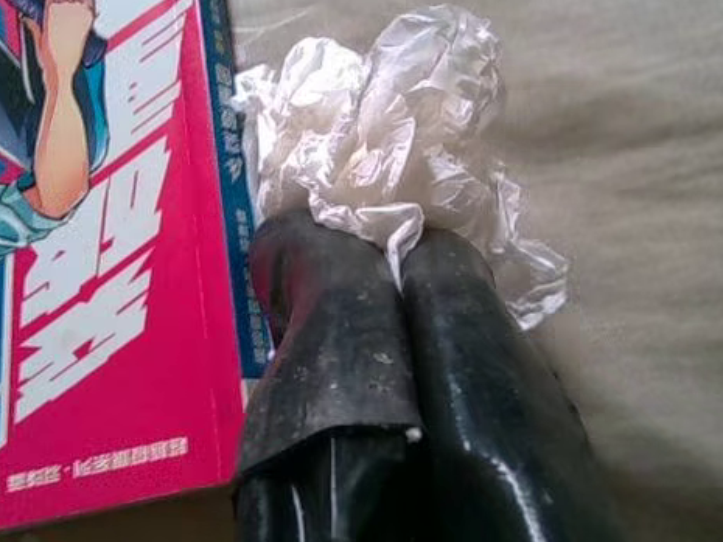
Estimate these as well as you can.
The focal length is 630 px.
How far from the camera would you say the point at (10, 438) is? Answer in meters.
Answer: 0.110 m
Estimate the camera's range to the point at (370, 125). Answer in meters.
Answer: 0.103 m
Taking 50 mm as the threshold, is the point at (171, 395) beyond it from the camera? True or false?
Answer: true
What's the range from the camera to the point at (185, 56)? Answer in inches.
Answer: 4.9 in
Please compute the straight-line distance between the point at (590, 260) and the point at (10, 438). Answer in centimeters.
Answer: 10.5 cm
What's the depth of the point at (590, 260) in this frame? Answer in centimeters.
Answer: 10.6 cm
